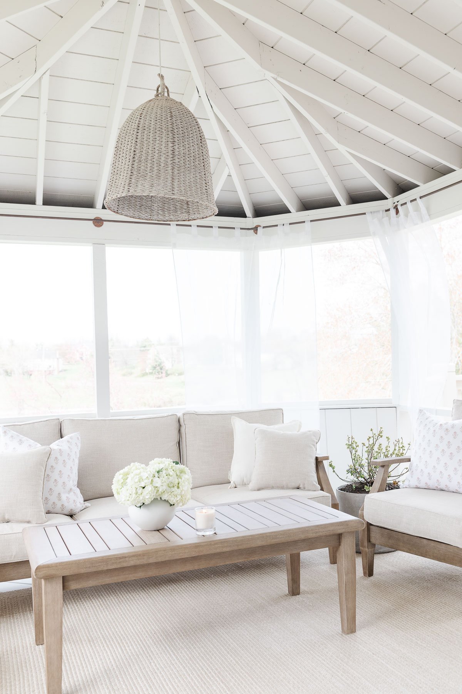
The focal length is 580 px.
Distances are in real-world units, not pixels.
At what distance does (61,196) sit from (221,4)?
225 cm

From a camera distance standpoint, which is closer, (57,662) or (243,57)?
(57,662)

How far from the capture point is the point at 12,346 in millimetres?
4480

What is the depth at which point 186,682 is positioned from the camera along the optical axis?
7.23 feet

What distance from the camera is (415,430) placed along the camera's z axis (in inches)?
137

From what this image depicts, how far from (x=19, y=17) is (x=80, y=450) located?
2.36m

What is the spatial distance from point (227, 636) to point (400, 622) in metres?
0.79

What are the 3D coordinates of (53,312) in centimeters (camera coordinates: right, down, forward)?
(-142, -28, 461)

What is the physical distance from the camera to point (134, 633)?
8.61ft

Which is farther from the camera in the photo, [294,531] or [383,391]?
[383,391]

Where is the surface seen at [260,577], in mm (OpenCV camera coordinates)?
(169, 1303, 3271)

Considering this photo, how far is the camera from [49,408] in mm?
4562

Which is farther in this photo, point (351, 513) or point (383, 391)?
point (383, 391)

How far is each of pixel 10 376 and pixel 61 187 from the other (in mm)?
1503

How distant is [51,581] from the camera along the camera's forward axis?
83.0 inches

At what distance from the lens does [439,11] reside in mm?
2701

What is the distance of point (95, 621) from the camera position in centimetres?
276

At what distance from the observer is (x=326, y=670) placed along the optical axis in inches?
88.6

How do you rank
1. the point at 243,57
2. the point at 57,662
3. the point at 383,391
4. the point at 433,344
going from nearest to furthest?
1. the point at 57,662
2. the point at 243,57
3. the point at 433,344
4. the point at 383,391

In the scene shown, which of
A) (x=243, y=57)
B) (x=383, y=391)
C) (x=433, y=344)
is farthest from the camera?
(x=383, y=391)

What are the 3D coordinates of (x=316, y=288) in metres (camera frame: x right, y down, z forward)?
(0.75, -0.52, 5.11)

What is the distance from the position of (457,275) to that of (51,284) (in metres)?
3.18

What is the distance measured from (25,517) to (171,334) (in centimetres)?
230
